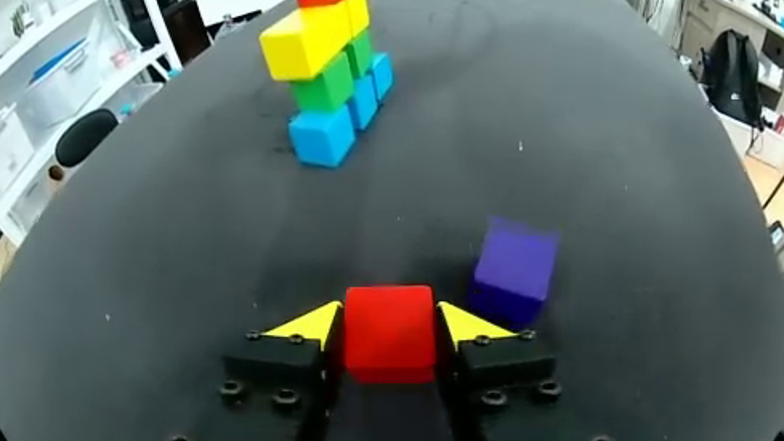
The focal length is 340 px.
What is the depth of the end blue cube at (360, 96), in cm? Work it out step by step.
Actual size: about 3.4 cm
Opposite edges: (357, 79), (367, 125)
Size in pixels = sqrt((367 - 357)^2 + (125 - 79)^2) = 47 px
Distance from the camera = focal length * actual size / size in pixels = 340 * 3.4 / 47 = 24.6 cm
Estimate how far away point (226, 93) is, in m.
0.33
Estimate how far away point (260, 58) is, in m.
0.39
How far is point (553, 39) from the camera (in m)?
0.34
